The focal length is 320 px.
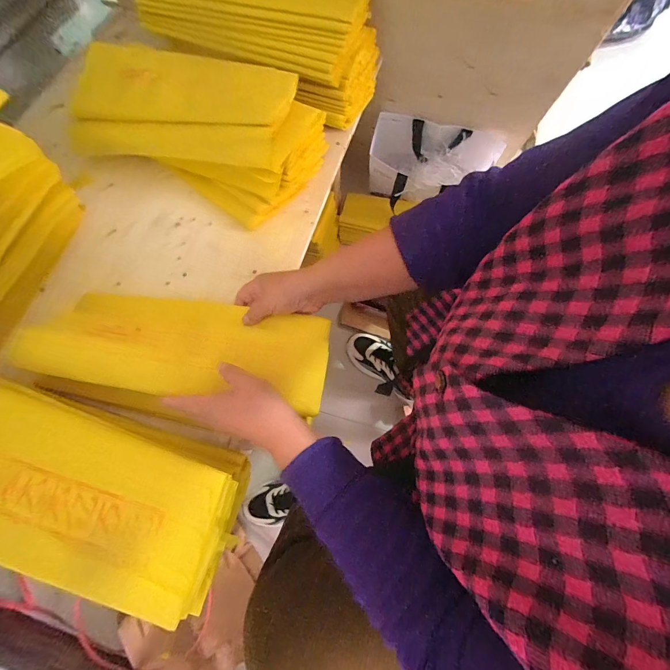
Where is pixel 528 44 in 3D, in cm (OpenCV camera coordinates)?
(35.5, -53.4, 58.8)

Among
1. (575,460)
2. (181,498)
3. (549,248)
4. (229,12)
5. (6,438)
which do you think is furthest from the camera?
(229,12)

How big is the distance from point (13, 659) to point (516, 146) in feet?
5.184

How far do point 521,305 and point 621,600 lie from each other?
0.494 feet

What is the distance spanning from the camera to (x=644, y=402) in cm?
14.6

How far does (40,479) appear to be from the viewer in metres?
0.310

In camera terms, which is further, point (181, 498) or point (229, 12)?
point (229, 12)

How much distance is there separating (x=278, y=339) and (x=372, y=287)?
135 mm

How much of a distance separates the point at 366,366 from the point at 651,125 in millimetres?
716

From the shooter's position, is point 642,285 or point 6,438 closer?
point 642,285

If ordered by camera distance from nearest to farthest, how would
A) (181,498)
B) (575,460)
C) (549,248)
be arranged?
1. (575,460)
2. (549,248)
3. (181,498)

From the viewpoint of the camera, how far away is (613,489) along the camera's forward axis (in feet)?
0.446

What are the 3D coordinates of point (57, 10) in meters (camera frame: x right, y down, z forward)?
(-0.645, -0.754, 0.742)

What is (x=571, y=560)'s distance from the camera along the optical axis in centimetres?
14.4

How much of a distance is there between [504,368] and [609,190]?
0.355 ft

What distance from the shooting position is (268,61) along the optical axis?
538 mm

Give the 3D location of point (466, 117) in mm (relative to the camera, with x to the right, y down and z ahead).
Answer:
(323, -535, 785)

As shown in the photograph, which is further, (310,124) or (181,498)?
(310,124)

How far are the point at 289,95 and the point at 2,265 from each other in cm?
47.9

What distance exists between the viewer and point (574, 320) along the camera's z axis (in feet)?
0.593

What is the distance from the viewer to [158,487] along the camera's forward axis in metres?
0.302

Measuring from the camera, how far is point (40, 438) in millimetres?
326

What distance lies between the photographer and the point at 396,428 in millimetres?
399
